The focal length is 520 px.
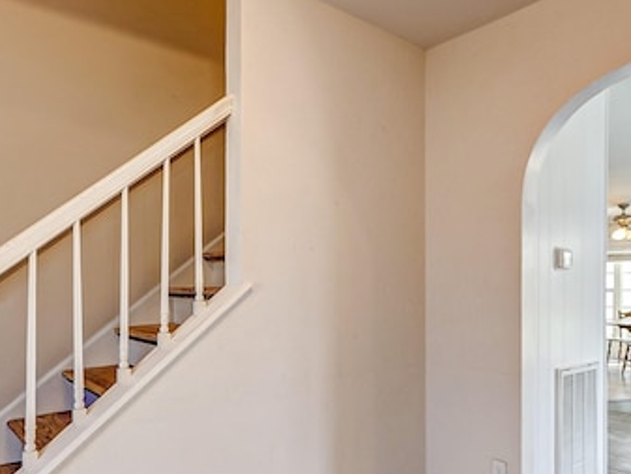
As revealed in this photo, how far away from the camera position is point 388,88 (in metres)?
2.53

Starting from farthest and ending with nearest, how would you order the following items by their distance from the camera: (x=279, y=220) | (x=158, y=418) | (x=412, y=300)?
(x=412, y=300) > (x=279, y=220) > (x=158, y=418)

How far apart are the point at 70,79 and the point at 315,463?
207 centimetres

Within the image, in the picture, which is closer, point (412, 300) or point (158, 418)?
point (158, 418)

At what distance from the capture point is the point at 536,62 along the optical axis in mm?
2149

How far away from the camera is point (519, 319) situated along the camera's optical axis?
2.10m

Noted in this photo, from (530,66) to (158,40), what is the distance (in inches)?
74.6

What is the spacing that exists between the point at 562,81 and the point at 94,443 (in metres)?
2.13

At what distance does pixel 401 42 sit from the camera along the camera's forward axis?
8.50ft

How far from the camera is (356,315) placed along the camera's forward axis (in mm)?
2304

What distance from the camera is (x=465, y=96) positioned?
246 cm

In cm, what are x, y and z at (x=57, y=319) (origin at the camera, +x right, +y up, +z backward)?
(-117, -40, -258)

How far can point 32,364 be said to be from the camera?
167 cm

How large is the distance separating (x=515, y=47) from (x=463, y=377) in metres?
1.49

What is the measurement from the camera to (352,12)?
239cm

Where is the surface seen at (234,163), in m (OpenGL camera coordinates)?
(-0.29, 0.27, -2.08)

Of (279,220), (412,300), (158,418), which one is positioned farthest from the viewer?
(412,300)

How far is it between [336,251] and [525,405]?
1059 millimetres

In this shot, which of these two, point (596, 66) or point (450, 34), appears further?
point (450, 34)

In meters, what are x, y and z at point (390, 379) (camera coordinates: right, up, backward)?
(0.36, -0.68, -2.38)

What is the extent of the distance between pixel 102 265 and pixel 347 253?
1.23 m

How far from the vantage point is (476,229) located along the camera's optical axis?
2.33m
